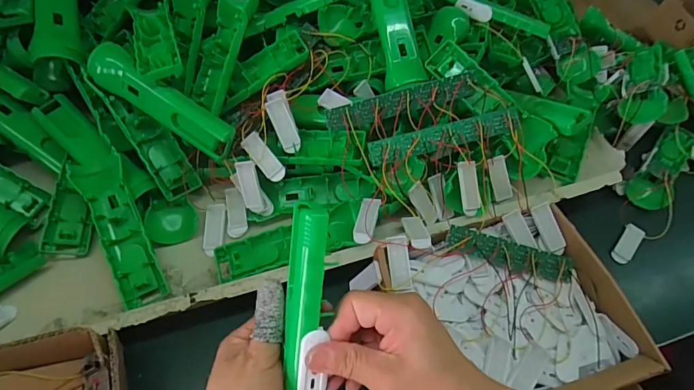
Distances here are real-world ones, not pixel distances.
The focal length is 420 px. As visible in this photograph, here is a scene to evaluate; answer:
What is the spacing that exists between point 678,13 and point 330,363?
60.2 centimetres

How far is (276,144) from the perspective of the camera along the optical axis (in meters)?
0.437

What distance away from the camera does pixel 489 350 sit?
377mm

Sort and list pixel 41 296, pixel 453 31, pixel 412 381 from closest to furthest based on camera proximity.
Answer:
pixel 412 381 < pixel 41 296 < pixel 453 31

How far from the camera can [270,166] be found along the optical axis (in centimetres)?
42.4

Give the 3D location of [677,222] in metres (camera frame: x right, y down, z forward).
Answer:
(0.373, 0.031, 0.475)

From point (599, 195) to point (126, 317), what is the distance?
1.790 feet

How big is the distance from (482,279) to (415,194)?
0.107 m

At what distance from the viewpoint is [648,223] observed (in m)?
0.490

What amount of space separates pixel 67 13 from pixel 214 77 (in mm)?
164

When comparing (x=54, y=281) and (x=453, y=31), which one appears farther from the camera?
(x=453, y=31)

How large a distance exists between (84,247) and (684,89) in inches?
27.51

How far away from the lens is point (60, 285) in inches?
16.15

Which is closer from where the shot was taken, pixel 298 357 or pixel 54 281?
pixel 298 357

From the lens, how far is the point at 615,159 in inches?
18.92

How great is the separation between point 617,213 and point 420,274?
0.906 feet

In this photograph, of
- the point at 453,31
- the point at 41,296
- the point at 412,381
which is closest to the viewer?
the point at 412,381

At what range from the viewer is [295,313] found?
0.886ft

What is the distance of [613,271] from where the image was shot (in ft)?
1.590

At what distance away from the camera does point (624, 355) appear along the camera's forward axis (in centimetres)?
39.0

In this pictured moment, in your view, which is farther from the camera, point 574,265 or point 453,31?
point 453,31

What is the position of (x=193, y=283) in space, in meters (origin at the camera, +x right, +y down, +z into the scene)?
(-0.154, 0.089, 0.422)

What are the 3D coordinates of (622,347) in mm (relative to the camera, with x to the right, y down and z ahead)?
(257, 142, 392)
